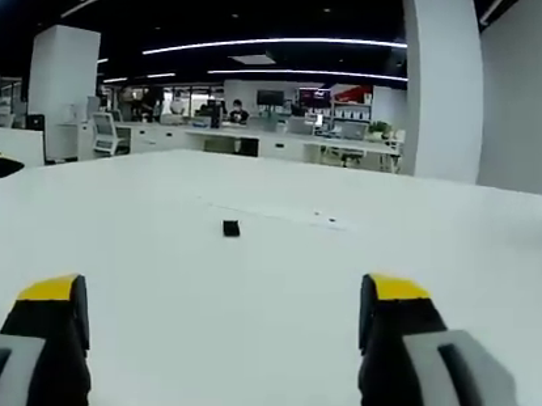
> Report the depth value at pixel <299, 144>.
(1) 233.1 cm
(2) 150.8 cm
(1)
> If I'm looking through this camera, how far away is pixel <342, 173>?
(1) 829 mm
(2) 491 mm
(1)
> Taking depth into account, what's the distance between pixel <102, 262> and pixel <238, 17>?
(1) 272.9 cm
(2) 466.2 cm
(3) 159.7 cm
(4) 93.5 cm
(2)
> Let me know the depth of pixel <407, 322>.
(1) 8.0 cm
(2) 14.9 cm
(1)
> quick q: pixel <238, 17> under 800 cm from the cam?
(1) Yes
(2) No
(1)
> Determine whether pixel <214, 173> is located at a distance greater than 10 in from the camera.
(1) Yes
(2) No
(1)
